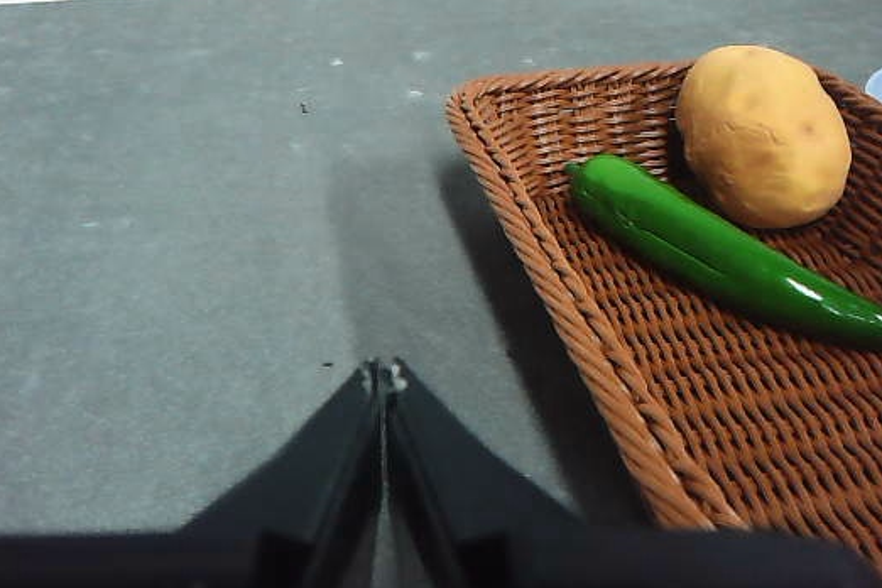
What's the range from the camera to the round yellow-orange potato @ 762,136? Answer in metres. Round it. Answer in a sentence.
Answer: The camera's distance to the round yellow-orange potato @ 762,136 comes out to 0.33 metres.
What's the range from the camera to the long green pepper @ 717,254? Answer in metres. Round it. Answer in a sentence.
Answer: The camera's distance to the long green pepper @ 717,254 comes out to 0.30 metres.
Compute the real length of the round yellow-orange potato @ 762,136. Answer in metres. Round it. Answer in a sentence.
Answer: The actual length of the round yellow-orange potato @ 762,136 is close to 0.09 metres.
